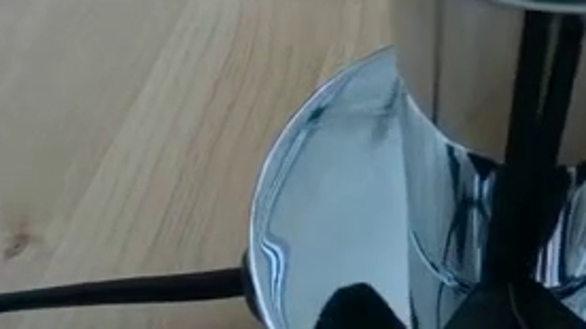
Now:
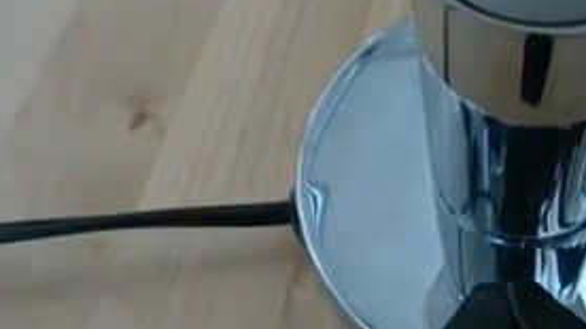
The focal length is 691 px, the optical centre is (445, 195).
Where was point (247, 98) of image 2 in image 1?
[154, 217]
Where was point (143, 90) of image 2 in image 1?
[24, 209]
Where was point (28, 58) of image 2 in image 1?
out of view
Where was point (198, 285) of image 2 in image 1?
out of view
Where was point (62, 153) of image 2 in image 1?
out of view
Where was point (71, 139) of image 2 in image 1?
out of view
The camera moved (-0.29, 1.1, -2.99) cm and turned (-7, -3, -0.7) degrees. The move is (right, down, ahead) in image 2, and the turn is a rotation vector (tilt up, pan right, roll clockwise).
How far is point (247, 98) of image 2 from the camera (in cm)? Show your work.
In image 1: (154, 217)
Lens distortion: small
Corrected for the turn = (154, 217) rotated by (7, 3, 0.7) degrees = (195, 130)
Shift in x = 195 - 247 = -52 px
Pixels from centre = 195 - 445 = -250 px
Depth = (focal length × move right - pixels from centre × move ahead) / shift = (691 × (-0.29) - (-250) × (-2.99)) / (-52) = (-200.39 - 747.5) / (-52) = -947.89 / (-52) = 18.2 cm
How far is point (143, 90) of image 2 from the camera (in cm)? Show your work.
In image 1: (24, 209)
Lens distortion: small
Corrected for the turn = (24, 209) rotated by (7, 3, 0.7) degrees = (70, 120)
Shift in x = 70 - 143 = -73 px
Pixels from centre = 70 - 445 = -375 px
Depth = (focal length × move right - pixels from centre × move ahead) / shift = (691 × (-0.29) - (-375) × (-2.99)) / (-73) = (-200.39 - 1121.25) / (-73) = -1321.64 / (-73) = 18.1 cm
